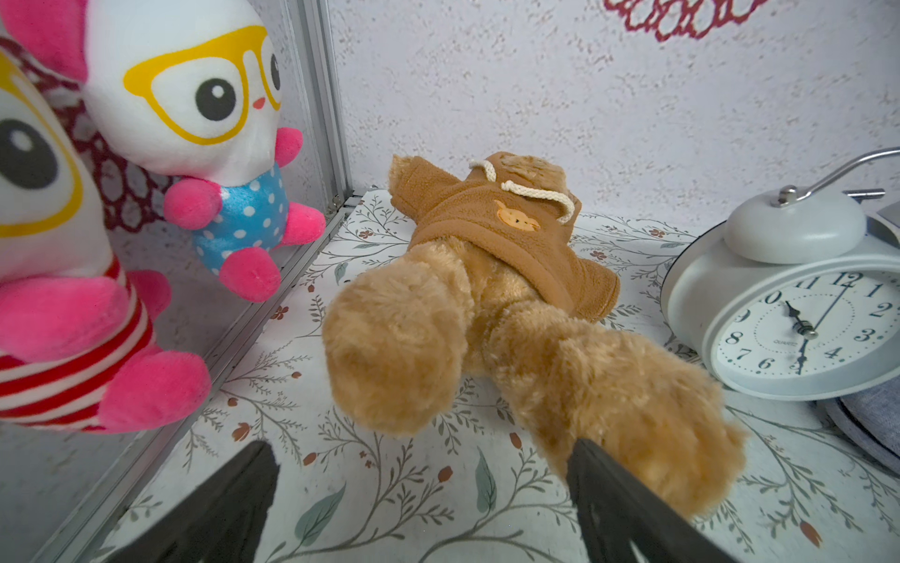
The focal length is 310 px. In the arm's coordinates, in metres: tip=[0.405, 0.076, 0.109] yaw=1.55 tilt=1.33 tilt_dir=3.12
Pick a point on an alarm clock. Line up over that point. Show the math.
Alarm clock: at (779, 300)
Spot straight below the gripper: (432, 544)
Error right in the image ≈ 0.188 m
Error up in the image ≈ 0.080 m
Image right, in the arm's axes = (cos(yaw), sin(yaw)) = (cos(1.55), sin(1.55)) = (0.021, 1.000)
Image up, in the arm's axes = (-sin(yaw), cos(yaw)) = (-1.000, 0.021)
Move = error right × image right + error up × image up = 0.188 × (0.021, 1.000) + 0.080 × (-1.000, 0.021) = (-0.076, 0.190) m
New position = tip + move = (0.405, 0.076) + (-0.076, 0.190) = (0.329, 0.266) m
Length of the move = √((-0.076)² + 0.190²) = 0.205 m
Lined up before the move (within 0.02 m)? 0.205 ≥ 0.02, so no
